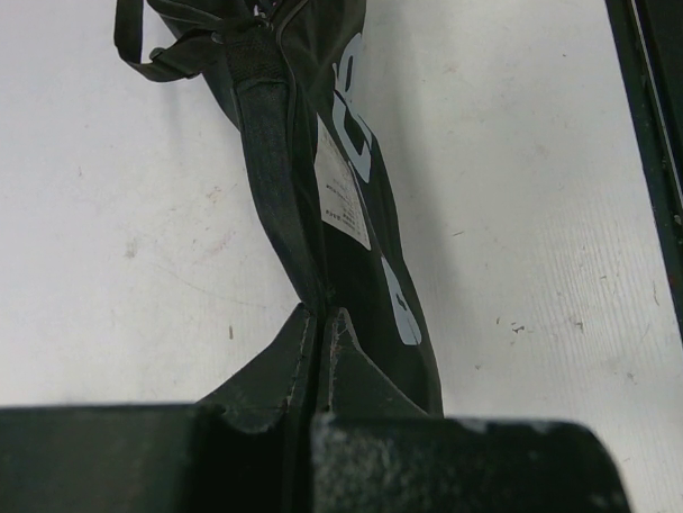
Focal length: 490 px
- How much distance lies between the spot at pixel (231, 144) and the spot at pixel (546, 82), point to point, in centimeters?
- 27.2 cm.
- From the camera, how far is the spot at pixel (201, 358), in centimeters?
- 43.0 cm.
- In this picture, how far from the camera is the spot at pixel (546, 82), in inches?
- 15.2 in.
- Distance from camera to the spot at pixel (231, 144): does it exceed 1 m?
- No.
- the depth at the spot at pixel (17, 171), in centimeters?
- 50.3 cm.
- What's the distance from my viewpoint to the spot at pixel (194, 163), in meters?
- 0.453 m.
